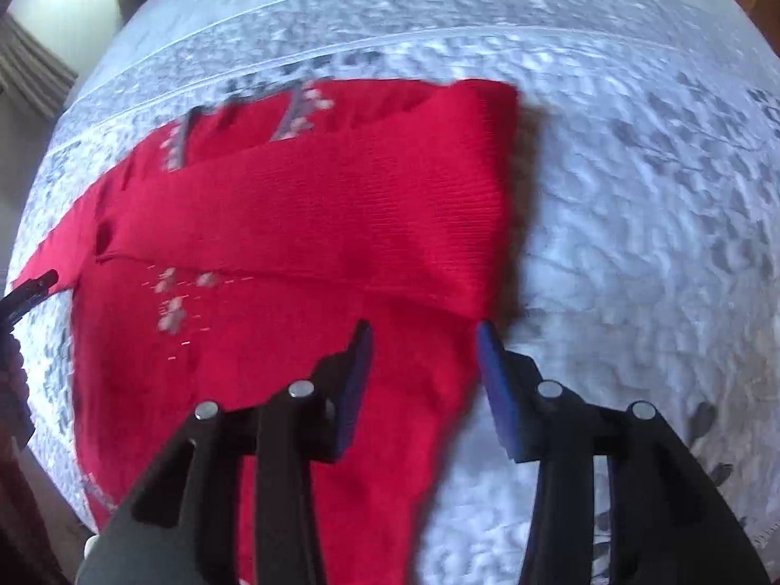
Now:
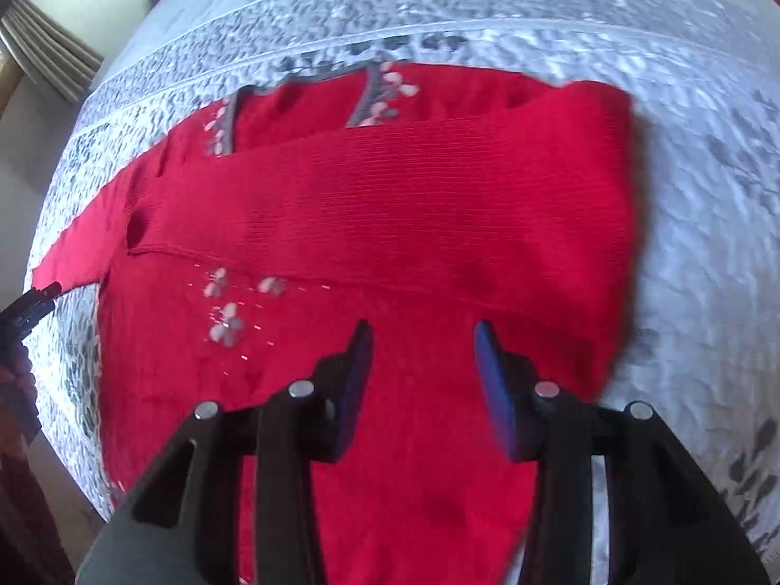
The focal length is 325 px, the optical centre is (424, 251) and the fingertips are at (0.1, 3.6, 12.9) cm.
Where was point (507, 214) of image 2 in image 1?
[398, 207]
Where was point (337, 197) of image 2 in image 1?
[264, 201]
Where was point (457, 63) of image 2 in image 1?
[369, 76]
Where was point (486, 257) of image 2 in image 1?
[380, 247]
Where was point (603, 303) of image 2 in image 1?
[478, 283]
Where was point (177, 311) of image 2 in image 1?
[136, 308]
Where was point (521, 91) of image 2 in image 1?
[420, 96]
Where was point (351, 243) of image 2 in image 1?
[273, 240]
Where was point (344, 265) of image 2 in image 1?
[265, 259]
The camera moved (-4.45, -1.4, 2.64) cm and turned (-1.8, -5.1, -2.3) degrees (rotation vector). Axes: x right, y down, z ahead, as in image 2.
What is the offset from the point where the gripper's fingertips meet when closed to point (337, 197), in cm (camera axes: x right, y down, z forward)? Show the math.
Match in image 1: (264, 201)
Lens distortion: too large to triangulate
Depth: about 20.4 cm
Right of the camera: about -5.6 cm
Down from the camera: about -3.6 cm
Offset = (right, down, depth) - fingertips = (-5.6, -3.6, 20.4) - (0.1, 3.6, 12.9) = (-5.7, -7.2, 7.5) cm
Between the fingers? no
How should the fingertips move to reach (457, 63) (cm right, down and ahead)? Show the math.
Match in image 1: (369, 76)
Lens distortion: too large to triangulate
Depth: about 23.1 cm
Right of the camera: about 2.6 cm
Down from the camera: about -15.3 cm
Offset = (right, down, depth) - fingertips = (2.6, -15.3, 23.1) - (0.1, 3.6, 12.9) = (2.5, -18.9, 10.2) cm
Between the fingers? no
